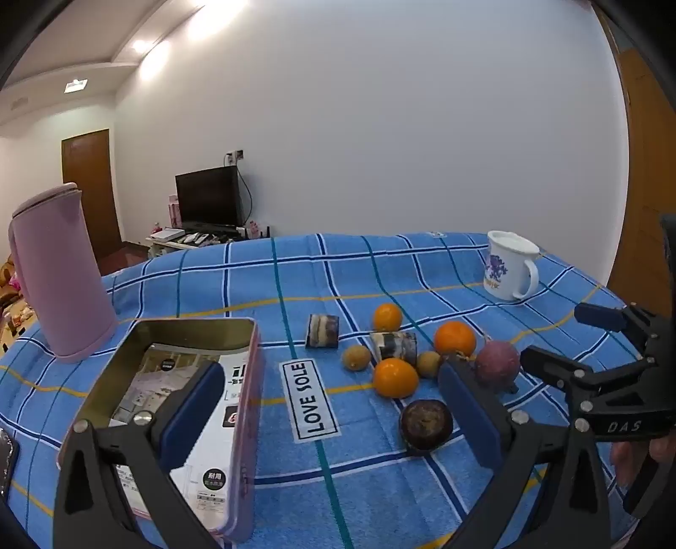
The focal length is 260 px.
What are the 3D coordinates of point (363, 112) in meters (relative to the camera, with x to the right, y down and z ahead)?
(0.173, -0.955, 1.151)

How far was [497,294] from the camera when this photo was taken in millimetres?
370

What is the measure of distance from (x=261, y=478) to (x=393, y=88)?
1523mm

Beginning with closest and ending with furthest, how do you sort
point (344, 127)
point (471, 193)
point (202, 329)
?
point (202, 329) < point (471, 193) < point (344, 127)

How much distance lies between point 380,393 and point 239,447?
12.6 centimetres

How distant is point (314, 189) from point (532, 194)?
1.239m

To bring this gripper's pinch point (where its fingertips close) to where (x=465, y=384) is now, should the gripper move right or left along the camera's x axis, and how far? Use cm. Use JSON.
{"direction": "right", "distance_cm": 5.2}

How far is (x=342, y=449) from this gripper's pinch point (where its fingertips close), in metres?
0.094

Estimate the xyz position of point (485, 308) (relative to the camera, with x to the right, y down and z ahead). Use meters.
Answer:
(0.228, 0.028, 0.333)

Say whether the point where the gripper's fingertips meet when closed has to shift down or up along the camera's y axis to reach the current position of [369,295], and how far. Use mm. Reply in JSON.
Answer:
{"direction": "up", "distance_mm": 25}

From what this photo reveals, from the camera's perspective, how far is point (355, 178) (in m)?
1.341

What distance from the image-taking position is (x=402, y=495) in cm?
12.9

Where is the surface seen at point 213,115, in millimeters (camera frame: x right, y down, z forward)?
(-923, -1362, 1537)

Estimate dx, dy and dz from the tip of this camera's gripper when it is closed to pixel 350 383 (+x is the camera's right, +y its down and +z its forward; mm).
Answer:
(18, 54, 100)

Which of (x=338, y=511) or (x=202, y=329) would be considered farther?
(x=202, y=329)

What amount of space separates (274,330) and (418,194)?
3.914 ft

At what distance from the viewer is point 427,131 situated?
1.058m

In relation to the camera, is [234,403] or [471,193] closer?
[234,403]

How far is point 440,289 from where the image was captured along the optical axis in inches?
15.53

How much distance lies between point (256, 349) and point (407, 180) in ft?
4.160

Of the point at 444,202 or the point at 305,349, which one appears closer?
the point at 305,349

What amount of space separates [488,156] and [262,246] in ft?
3.937

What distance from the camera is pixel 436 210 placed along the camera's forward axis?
4.005ft

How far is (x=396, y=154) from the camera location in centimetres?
118.8

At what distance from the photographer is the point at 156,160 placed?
6.698 ft

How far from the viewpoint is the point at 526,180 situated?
920 mm

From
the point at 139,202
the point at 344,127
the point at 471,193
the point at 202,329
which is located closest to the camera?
the point at 202,329
